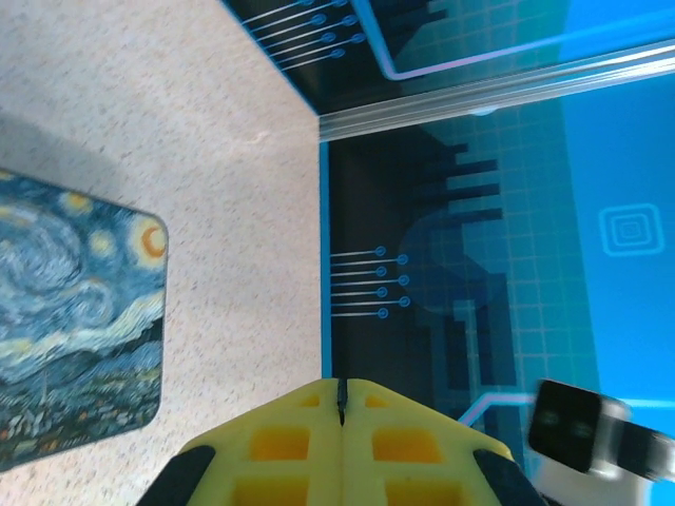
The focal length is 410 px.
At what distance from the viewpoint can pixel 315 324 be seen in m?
0.666

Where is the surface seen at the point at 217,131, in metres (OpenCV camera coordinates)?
(-0.135, -0.137, 0.462)

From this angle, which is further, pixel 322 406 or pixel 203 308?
pixel 203 308

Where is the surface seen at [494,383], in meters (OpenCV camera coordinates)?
(0.245, 0.204, 0.638)

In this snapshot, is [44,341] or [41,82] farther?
[41,82]

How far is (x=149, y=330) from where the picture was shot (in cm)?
24.9

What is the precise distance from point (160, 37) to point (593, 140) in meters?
0.630

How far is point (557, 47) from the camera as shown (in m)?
0.620

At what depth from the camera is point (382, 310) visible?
0.722 metres

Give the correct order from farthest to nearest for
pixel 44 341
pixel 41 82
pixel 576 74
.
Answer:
pixel 576 74 > pixel 41 82 > pixel 44 341

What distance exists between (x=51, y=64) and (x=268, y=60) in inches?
14.13

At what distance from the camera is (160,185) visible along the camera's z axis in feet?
1.221

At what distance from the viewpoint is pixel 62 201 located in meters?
0.204

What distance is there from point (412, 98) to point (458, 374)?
1.586 ft

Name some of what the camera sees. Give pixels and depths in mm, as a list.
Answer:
- tin (74, 317): 204 mm

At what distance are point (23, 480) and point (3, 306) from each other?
0.140 m

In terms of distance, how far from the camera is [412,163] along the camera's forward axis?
2.458ft

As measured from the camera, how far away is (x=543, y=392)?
230 millimetres
